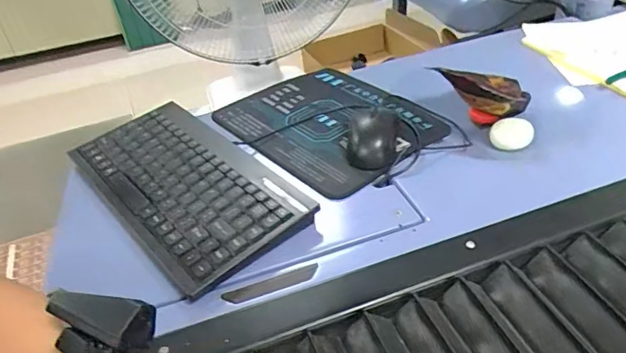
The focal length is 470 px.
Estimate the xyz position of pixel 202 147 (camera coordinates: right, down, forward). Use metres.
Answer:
(-0.125, -0.033, 0.537)

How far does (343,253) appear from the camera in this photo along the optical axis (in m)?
0.442

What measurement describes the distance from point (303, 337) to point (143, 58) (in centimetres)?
261.5

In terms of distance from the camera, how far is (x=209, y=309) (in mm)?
399

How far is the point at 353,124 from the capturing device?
560 mm

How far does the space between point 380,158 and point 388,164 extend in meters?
0.011

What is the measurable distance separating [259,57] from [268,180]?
63.1 cm

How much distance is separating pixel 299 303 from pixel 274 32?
0.709 meters

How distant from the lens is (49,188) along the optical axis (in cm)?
100.6

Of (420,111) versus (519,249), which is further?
(420,111)

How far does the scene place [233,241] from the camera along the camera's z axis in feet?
1.394

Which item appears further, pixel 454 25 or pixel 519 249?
pixel 454 25

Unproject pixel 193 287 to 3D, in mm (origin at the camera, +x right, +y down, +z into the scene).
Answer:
(-100, 93, 397)

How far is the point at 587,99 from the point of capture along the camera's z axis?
57.4 centimetres

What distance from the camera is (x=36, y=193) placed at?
1.011m

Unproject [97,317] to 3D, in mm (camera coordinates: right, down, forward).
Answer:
(-136, 89, 300)

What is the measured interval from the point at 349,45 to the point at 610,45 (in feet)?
2.487

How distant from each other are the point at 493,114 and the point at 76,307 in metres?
0.526

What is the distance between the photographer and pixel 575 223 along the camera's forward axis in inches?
17.77

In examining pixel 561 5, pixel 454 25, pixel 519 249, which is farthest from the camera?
pixel 454 25

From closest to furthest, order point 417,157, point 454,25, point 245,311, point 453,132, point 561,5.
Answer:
point 245,311 → point 417,157 → point 453,132 → point 561,5 → point 454,25

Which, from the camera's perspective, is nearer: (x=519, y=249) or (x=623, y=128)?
(x=519, y=249)

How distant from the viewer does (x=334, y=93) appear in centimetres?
67.1
